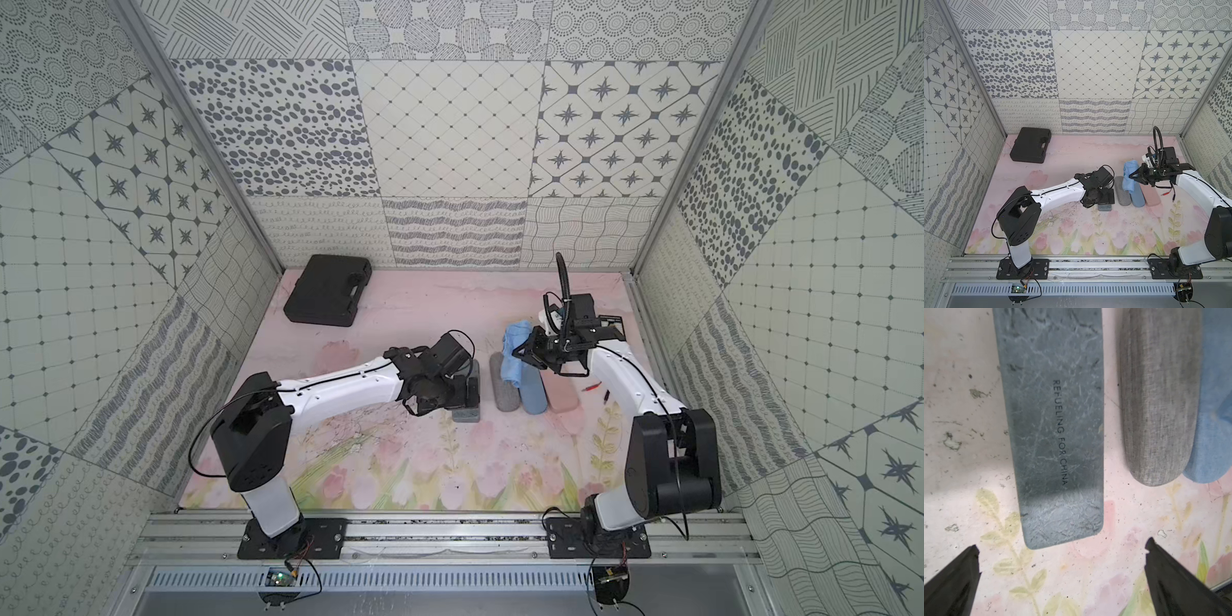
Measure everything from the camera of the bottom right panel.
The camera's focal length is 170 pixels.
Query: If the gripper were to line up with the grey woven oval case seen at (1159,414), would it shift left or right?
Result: Right.
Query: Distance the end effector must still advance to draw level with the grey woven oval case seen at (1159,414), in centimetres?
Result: Roughly 7.2 cm.
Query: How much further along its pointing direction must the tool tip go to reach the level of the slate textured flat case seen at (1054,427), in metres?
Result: Roughly 0.046 m.
